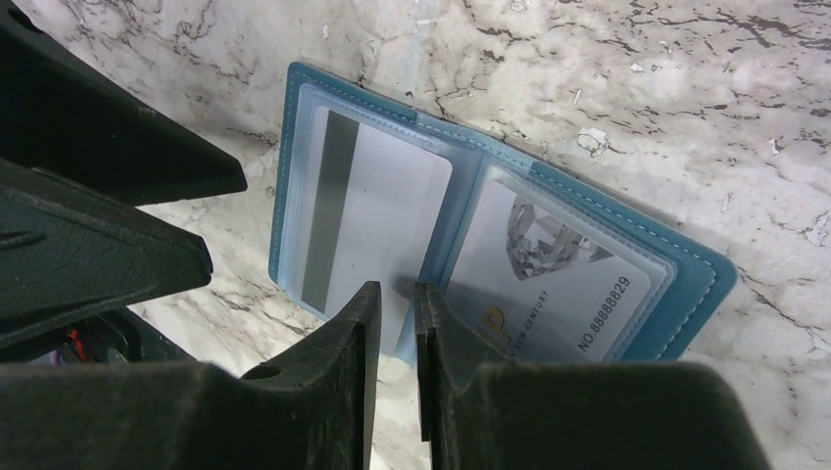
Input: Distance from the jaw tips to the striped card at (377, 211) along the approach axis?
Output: 21 mm
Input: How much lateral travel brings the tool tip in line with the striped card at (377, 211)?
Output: 7 mm left
